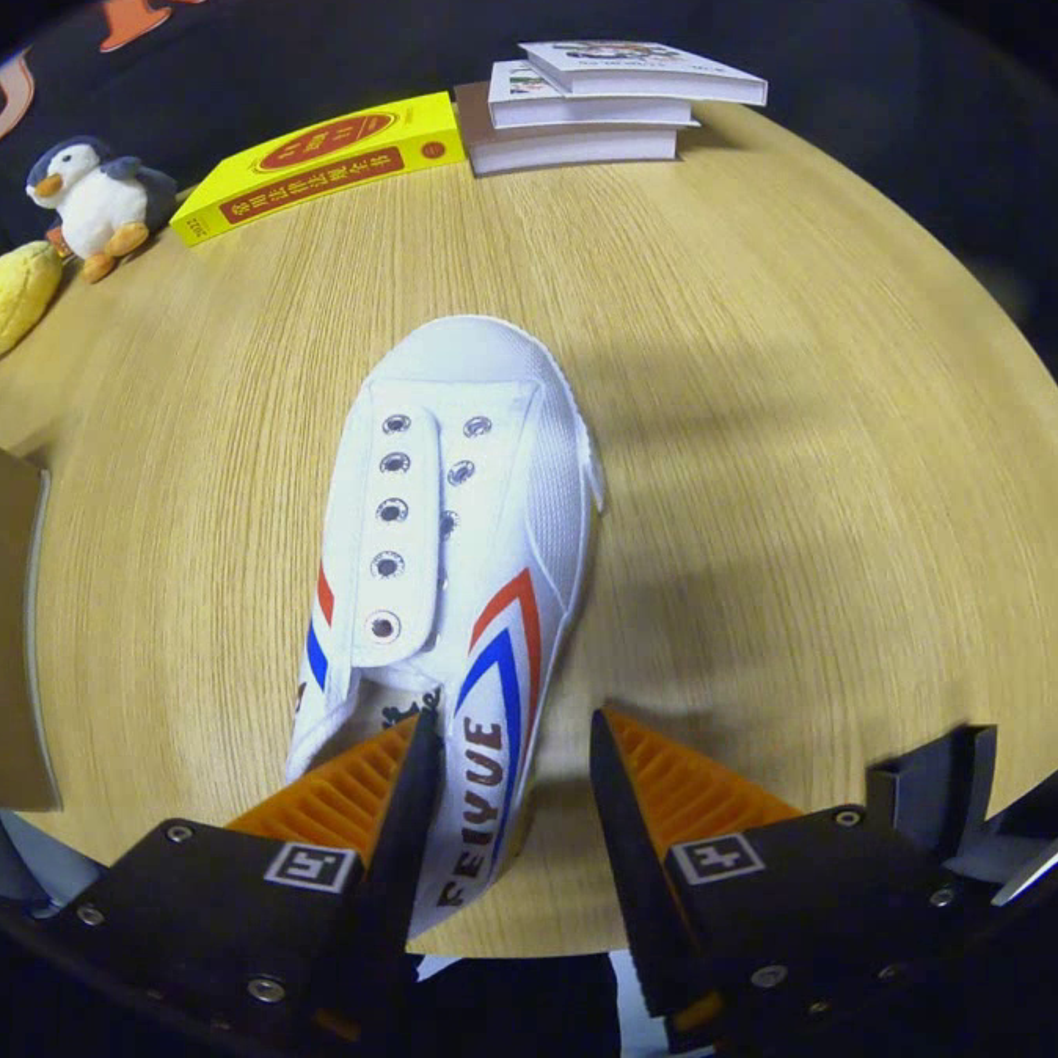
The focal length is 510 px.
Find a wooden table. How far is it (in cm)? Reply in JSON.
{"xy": [815, 446], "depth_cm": 18.4}
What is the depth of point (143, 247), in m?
0.37
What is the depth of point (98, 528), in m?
0.23
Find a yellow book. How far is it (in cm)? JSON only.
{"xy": [321, 164], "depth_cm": 30.2}
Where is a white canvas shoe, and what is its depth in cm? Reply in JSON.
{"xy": [456, 509], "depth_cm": 14.5}
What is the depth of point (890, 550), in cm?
16.2
